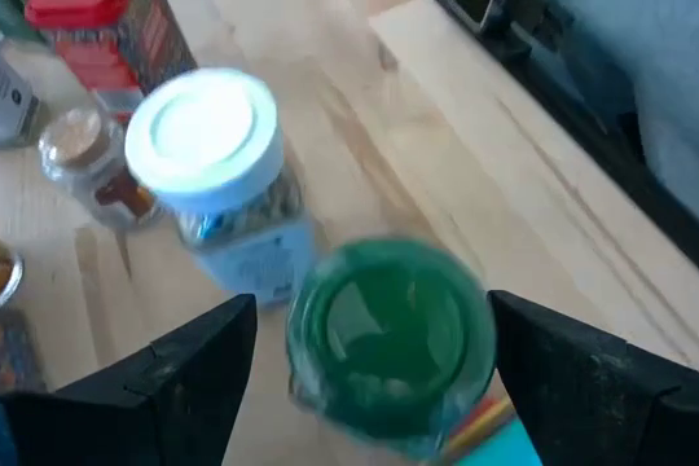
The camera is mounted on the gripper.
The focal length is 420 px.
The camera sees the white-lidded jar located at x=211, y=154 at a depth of 4.6 inches.
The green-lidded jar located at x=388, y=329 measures 1.8 inches across.
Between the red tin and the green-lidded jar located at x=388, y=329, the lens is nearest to the green-lidded jar.
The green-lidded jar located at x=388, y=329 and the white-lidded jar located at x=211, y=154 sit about 2.6 inches from each other.
